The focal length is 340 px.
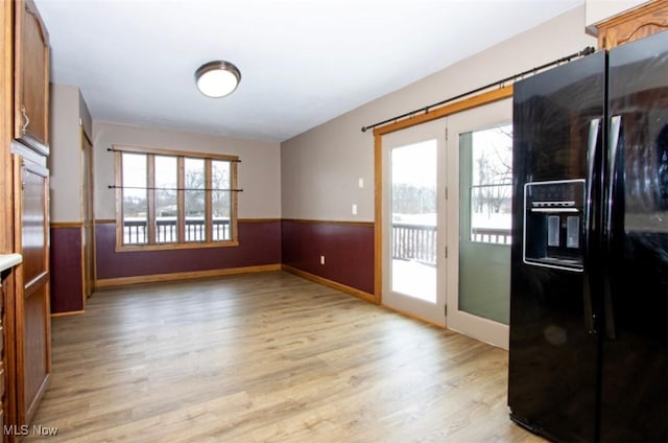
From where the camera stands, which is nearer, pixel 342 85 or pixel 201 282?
pixel 342 85

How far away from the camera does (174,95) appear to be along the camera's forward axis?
3840 millimetres

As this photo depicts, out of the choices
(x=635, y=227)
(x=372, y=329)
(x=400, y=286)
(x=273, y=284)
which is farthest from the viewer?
(x=273, y=284)

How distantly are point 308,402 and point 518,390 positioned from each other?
1.12 meters

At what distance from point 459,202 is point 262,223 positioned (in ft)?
13.2

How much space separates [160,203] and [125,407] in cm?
402

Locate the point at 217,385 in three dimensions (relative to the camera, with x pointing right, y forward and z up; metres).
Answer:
(-0.74, 2.17, -1.03)

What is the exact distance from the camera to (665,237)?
1269mm

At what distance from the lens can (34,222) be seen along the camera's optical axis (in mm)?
1805

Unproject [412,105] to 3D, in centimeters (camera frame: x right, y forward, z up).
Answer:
(79, 345, 117)

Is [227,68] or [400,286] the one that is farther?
[400,286]

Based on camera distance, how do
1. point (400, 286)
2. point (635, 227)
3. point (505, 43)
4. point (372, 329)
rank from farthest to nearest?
point (400, 286) → point (372, 329) → point (505, 43) → point (635, 227)

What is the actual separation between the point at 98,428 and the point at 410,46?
10.4ft

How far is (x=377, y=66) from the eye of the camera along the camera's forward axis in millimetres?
3080

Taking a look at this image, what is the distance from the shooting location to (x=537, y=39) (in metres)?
2.43

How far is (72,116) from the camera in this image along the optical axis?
139 inches

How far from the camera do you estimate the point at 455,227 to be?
3031 millimetres

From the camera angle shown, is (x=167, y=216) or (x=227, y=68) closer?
(x=227, y=68)

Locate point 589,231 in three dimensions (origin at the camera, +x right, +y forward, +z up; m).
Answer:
(1.07, 1.44, -0.04)

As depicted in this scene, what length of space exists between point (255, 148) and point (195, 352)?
13.8ft

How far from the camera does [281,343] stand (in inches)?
112

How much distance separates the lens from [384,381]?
2.20 metres

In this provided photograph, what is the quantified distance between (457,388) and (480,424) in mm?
348
